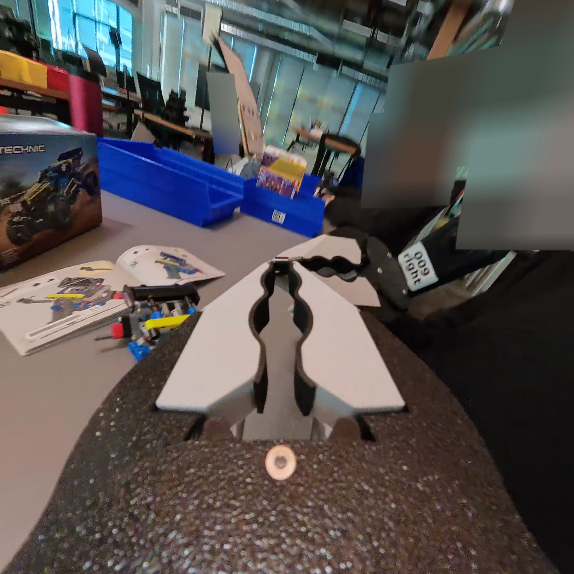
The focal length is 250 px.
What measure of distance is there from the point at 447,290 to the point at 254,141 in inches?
105.46

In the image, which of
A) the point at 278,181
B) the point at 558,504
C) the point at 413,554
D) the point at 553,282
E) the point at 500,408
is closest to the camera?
the point at 413,554

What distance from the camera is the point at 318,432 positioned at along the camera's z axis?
0.246 meters

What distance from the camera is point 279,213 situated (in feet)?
2.719

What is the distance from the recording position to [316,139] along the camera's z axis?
8.712 feet

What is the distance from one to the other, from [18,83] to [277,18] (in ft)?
17.570

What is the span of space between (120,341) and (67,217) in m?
0.234

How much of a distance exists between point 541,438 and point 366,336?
0.182 m

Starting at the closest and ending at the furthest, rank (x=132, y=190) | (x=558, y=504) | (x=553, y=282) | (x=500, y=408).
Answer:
(x=558, y=504) → (x=500, y=408) → (x=553, y=282) → (x=132, y=190)

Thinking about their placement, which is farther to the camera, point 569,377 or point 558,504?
point 569,377

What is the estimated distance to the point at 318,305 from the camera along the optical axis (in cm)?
10.0

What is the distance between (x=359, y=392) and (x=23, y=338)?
0.303m

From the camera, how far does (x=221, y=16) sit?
9.263 feet

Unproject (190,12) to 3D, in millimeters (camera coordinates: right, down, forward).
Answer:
(-1894, -5430, 4984)

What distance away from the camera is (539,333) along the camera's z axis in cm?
20.7

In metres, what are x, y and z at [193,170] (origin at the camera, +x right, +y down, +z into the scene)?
(-0.262, -0.326, 0.702)

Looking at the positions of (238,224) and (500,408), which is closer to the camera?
(500,408)

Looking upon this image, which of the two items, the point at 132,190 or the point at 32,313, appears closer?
the point at 32,313

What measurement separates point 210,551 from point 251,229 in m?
0.656

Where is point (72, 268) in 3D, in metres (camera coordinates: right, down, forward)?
(-0.264, -0.023, 0.303)

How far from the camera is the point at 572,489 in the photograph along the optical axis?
14.3cm

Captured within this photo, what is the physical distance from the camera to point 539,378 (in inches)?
7.36

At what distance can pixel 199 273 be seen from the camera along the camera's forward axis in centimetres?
38.9
